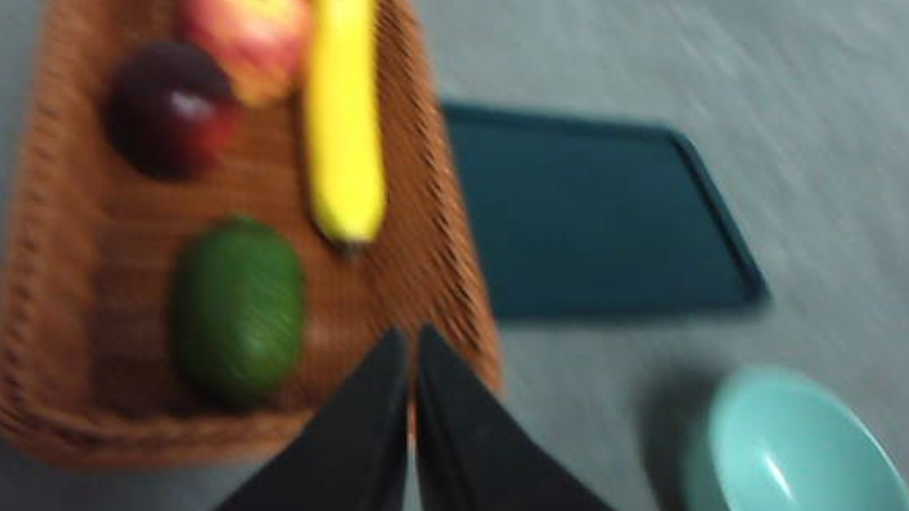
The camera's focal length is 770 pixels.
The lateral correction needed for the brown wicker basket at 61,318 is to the left.
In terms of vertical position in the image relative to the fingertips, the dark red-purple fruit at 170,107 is further up.
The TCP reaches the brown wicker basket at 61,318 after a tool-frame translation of 138 millimeters to the left, 91 millimeters down and 156 millimeters forward.
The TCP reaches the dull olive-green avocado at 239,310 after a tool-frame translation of 70 millimeters to the left, 90 millimeters down and 161 millimeters forward.
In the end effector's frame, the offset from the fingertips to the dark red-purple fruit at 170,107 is 112 millimeters to the left, 27 millimeters down and 233 millimeters forward.
